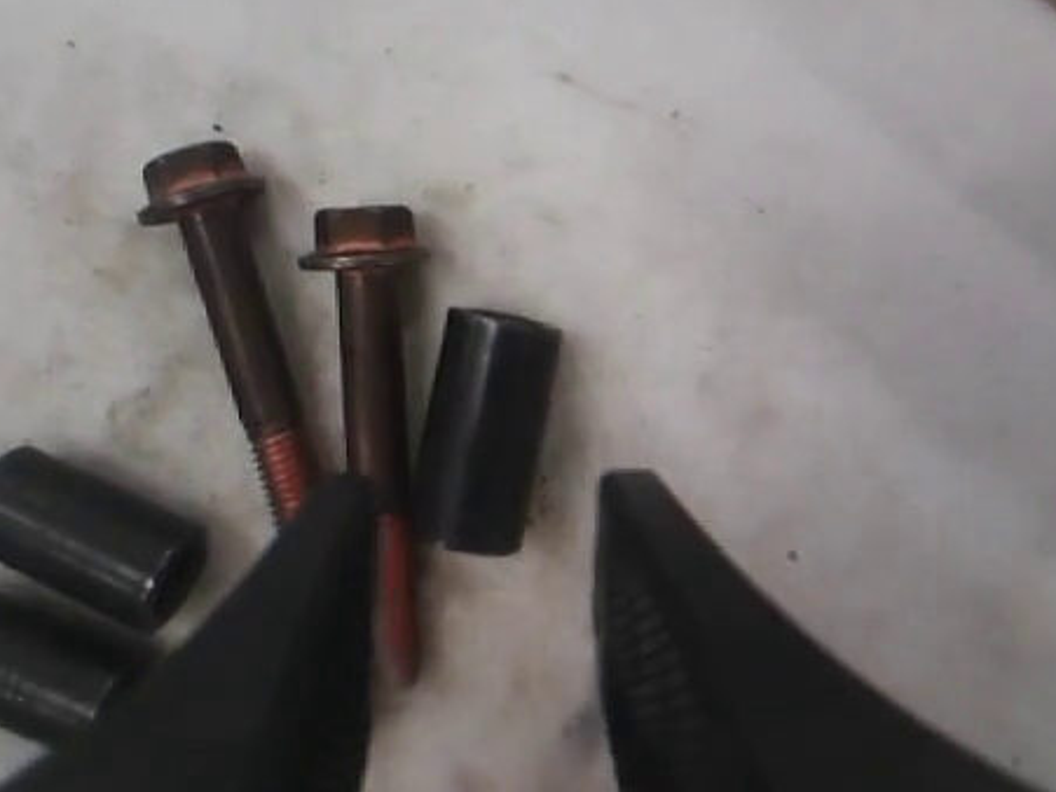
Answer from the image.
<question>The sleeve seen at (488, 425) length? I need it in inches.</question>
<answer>1.4 in</answer>
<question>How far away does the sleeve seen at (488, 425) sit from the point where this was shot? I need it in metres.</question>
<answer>0.167 m</answer>
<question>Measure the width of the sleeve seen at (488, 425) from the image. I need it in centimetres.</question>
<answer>1.7 cm</answer>
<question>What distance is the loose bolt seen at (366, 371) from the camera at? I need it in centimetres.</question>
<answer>17.7 cm</answer>
